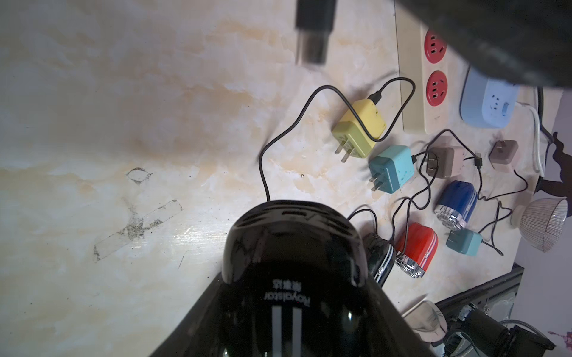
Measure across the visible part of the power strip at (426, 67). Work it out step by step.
True span: about 5.3 cm
Endpoints: (399, 69), (446, 66)
Apparent span = sqrt((446 - 399)^2 + (69 - 66)^2) = 47 px
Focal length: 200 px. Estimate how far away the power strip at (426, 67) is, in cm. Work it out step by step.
Distance from the camera = focal length * true span / apparent span = 200 * 5.3 / 47 = 22.6 cm
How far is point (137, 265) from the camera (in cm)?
16.4
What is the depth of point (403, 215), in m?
0.298
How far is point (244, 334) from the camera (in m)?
0.068
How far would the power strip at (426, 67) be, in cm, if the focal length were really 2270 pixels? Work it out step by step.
Distance from the camera = focal length * true span / apparent span = 2270 * 5.3 / 47 = 256.0 cm
